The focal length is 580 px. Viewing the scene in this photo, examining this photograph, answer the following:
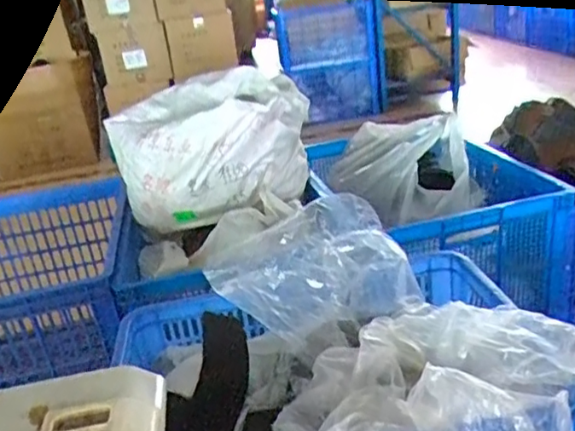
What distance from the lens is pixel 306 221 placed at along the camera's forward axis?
915 millimetres

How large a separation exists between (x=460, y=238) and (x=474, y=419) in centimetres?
90.2

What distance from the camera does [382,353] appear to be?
79.6cm

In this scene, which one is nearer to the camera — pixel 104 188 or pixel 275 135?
pixel 275 135

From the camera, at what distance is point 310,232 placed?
91.4 cm

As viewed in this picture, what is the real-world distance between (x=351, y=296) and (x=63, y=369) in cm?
77.7

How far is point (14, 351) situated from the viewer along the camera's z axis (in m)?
1.33

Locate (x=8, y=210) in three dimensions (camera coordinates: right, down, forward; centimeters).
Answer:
(-93.2, -1.6, 194.3)

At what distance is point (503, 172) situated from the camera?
1685 mm

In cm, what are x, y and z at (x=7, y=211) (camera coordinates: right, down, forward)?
(-93.7, -1.3, 194.1)

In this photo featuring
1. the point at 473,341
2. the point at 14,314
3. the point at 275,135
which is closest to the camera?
the point at 473,341

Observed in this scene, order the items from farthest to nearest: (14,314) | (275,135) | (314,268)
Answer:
(275,135) → (14,314) → (314,268)

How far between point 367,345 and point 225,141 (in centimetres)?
75.8

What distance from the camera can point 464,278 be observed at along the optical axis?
974mm

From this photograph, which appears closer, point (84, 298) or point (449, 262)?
point (449, 262)

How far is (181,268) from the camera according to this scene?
4.808 ft

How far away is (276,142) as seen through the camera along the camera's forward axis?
58.06 inches

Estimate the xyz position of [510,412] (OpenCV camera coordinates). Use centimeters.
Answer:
(24.4, 21.6, 63.6)

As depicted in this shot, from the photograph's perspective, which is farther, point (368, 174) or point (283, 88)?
point (368, 174)

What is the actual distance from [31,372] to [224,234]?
0.55 metres

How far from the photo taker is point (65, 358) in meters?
1.35

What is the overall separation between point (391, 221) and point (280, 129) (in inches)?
23.06

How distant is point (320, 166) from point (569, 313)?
0.90 m
